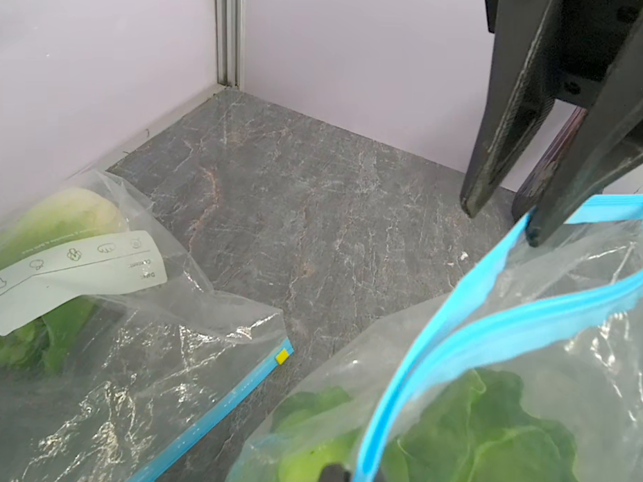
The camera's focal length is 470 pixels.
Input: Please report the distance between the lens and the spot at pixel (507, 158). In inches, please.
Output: Close to 6.7 inches.
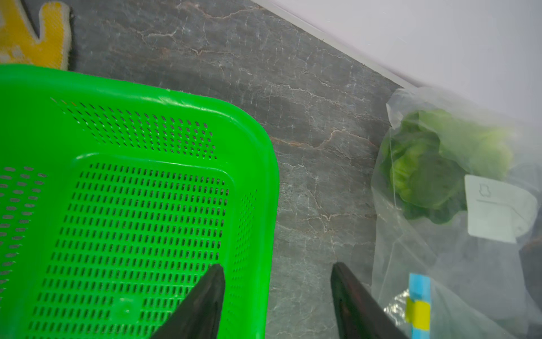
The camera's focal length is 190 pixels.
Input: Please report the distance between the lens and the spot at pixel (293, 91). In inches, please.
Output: Close to 11.6 inches.
